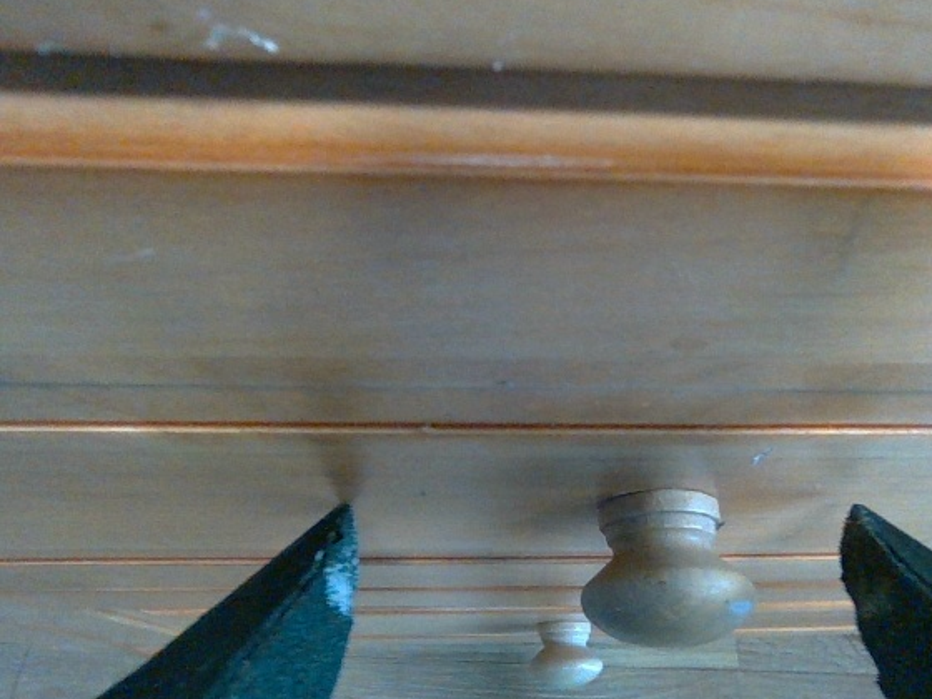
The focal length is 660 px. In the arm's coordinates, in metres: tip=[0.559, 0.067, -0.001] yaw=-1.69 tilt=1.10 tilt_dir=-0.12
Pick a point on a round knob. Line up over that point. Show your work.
Round knob: pixel (663, 593)
Going straight down, the gripper lands at: (585, 521)
Gap right in the image ≈ 0.010 m
Gap up in the image ≈ -0.012 m
Image right, in the arm's axes = (cos(yaw), sin(yaw)) = (cos(-1.69), sin(-1.69)) = (-0.119, -0.993)
Image up, in the arm's axes = (-sin(yaw), cos(yaw)) = (0.993, -0.119)
Move = gap right × image right + gap up × image up = 0.010 × (-0.119, -0.993) + (-0.012) × (0.993, -0.119) = (-0.013, -0.009) m
Target = tip + move = (0.559, 0.067) + (-0.013, -0.009) = (0.546, 0.058) m
Distance to move = √((-0.013)² + (-0.009)²) = 0.016 m
Lined up before the move (within 0.02 m)? 0.016 < 0.02, so yes
